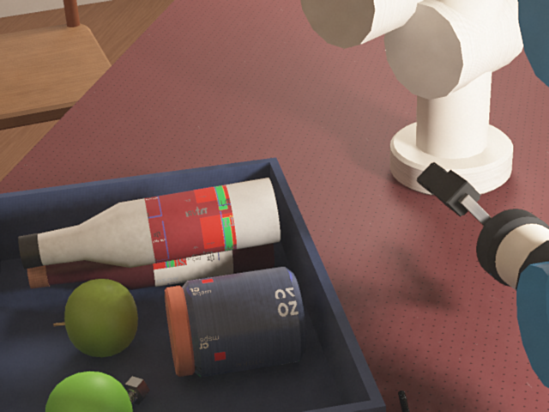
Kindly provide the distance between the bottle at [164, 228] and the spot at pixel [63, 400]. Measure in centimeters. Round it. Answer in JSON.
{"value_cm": 21}

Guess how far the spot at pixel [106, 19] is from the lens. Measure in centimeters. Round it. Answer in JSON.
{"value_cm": 367}

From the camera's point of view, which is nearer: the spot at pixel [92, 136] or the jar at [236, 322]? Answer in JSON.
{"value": "jar at [236, 322]"}

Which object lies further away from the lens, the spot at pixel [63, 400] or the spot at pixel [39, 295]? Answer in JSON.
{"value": "spot at pixel [39, 295]"}

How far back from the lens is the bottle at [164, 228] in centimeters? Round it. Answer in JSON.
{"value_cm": 96}

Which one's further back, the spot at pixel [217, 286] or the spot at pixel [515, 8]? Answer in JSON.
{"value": "spot at pixel [515, 8]"}

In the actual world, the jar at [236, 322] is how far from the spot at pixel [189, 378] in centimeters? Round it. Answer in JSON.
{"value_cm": 8}

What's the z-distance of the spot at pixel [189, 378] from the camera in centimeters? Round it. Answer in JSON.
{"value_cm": 93}

